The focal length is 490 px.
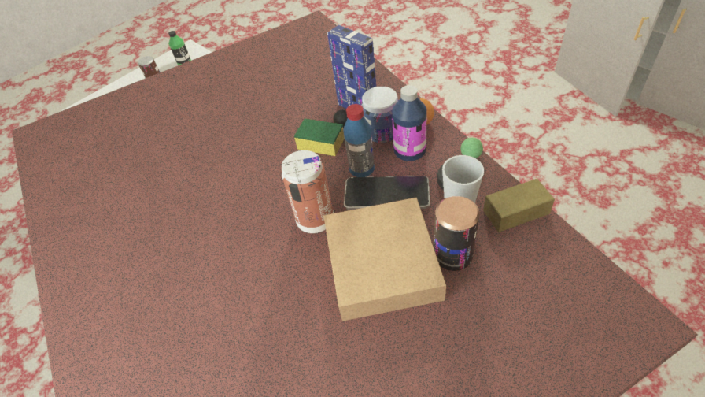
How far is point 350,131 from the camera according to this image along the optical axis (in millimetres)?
882

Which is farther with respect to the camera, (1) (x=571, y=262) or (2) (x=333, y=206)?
(2) (x=333, y=206)

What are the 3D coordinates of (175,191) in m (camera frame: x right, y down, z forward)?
(-0.359, -0.014, 0.991)

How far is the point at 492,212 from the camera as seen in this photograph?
2.774ft

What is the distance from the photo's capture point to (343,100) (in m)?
1.091

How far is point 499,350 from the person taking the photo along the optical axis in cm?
71.6

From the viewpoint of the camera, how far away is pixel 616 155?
7.167 ft

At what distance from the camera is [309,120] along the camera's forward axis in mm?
1030

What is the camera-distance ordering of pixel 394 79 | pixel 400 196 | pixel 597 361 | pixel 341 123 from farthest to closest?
1. pixel 394 79
2. pixel 341 123
3. pixel 400 196
4. pixel 597 361

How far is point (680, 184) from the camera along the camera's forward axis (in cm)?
204.6

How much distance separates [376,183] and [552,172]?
148.2 centimetres

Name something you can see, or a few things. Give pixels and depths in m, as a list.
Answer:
- can (455, 232): 0.723 m
- ball (472, 147): 0.935 m
- sponge (319, 136): 0.995 m
- bottle (409, 125): 0.908 m

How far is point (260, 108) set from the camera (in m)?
1.138

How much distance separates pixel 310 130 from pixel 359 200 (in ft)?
0.657

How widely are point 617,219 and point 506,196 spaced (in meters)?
1.383

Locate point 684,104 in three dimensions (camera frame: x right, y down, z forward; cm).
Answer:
(151.5, -43.0, 222.4)

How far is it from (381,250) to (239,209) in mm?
312

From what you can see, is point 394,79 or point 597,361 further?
point 394,79
